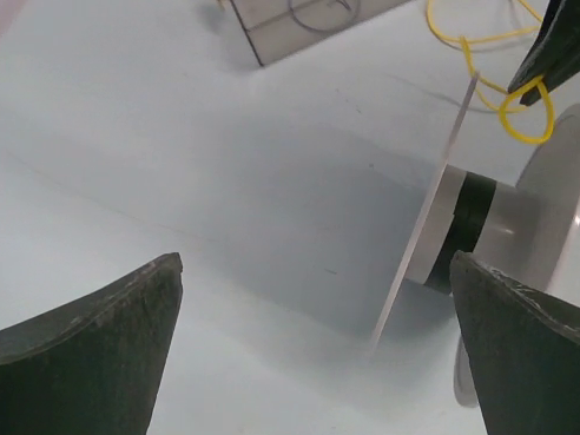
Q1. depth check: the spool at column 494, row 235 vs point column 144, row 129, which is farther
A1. point column 144, row 129

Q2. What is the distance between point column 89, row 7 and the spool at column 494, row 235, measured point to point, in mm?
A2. 505 mm

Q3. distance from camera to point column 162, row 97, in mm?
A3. 482 mm

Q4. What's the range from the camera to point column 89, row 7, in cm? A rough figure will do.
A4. 53 cm

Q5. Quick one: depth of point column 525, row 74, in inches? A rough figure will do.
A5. 8 in

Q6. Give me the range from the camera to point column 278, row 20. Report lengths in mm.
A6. 415 mm

